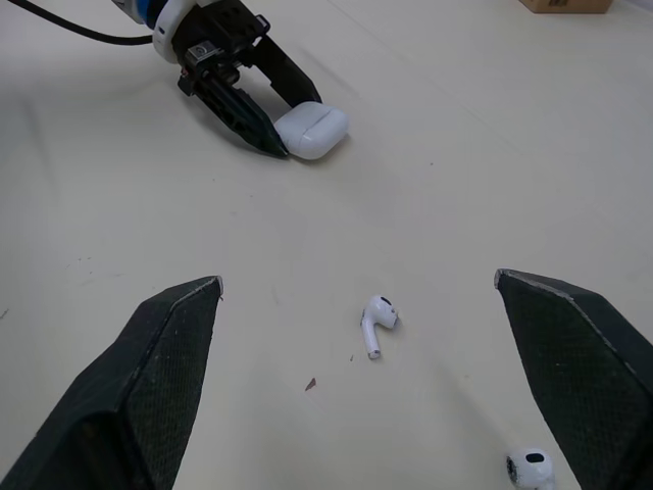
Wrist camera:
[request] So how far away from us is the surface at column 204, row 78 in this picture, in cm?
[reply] 26.6 cm
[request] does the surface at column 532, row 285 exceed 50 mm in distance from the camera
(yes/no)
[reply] Yes
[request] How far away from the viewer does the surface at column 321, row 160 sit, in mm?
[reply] 284 mm
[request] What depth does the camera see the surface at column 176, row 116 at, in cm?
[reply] 30.1 cm
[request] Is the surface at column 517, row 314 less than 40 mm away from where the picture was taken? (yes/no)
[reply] No
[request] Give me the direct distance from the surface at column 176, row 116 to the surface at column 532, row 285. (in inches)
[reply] 11.3 in
